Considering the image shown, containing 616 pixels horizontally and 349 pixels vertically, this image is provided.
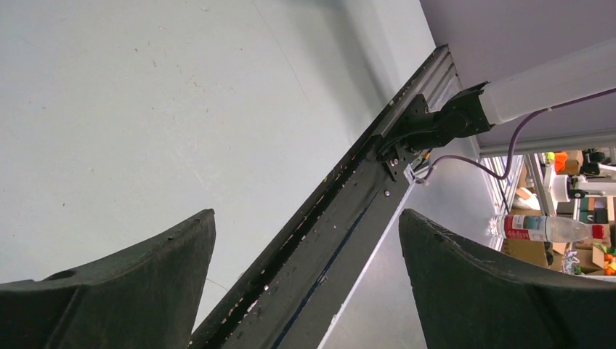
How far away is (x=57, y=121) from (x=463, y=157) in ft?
2.459

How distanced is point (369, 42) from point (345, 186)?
0.253 m

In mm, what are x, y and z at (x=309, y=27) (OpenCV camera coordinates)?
(-2, -203, 429)

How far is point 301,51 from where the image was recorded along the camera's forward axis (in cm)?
41.8

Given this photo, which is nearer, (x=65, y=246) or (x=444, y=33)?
(x=65, y=246)

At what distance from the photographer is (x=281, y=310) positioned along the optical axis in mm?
365

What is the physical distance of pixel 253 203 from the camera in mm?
353

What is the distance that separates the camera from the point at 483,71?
0.729 metres

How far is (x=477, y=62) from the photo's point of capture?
2.378ft

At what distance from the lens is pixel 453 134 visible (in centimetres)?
48.1

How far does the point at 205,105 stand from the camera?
320mm

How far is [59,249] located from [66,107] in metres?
0.109

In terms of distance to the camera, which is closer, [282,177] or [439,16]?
[282,177]

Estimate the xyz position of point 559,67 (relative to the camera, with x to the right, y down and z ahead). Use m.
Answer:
(0.305, -0.132, 0.379)

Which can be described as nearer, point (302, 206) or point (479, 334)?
point (479, 334)

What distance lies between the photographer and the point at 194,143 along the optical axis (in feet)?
1.015

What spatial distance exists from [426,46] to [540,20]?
8.47 inches
